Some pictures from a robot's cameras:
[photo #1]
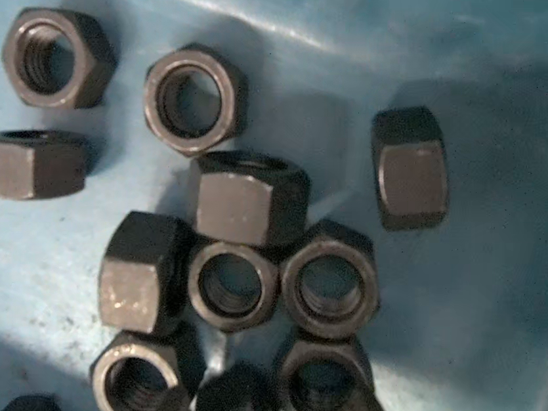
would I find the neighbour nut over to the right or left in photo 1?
left
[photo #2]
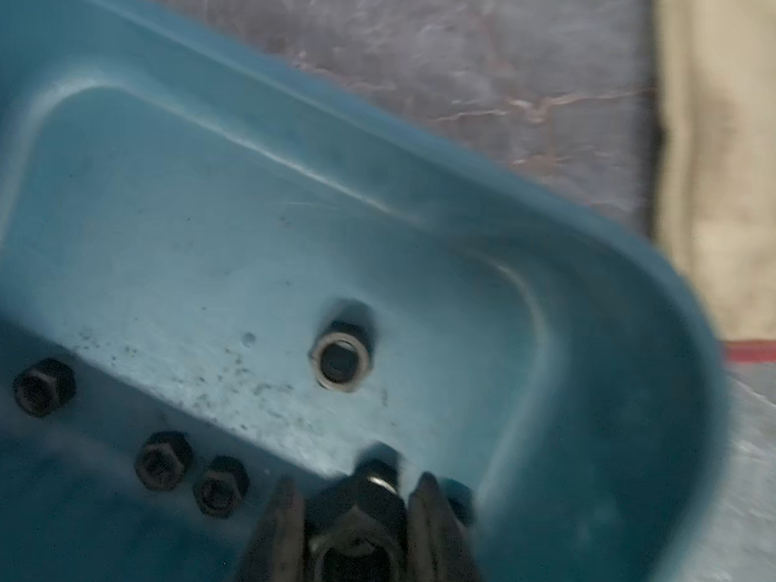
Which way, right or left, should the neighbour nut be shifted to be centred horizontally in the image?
right
